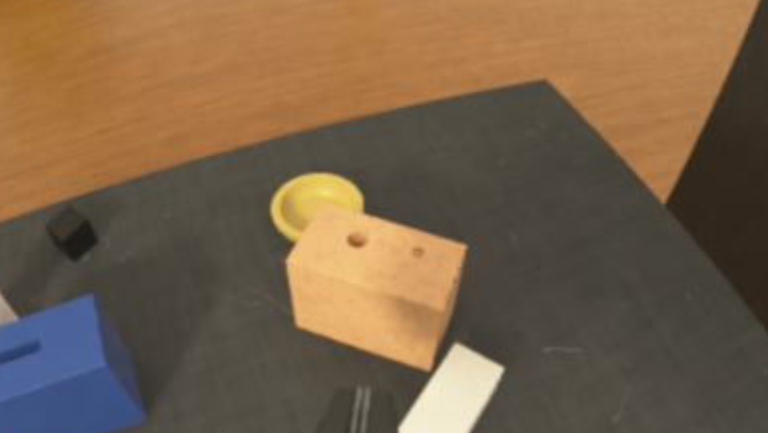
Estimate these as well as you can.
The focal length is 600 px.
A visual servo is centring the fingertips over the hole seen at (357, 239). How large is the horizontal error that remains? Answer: 0.11 metres
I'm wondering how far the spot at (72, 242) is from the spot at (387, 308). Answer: 0.20 metres
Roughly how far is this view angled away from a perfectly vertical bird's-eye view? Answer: 43 deg
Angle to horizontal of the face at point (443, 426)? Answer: 0 deg
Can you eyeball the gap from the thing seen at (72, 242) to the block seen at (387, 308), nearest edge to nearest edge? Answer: 0.14 metres
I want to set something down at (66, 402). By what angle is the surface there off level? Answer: 90 deg
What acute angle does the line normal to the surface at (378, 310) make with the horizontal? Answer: 0 deg
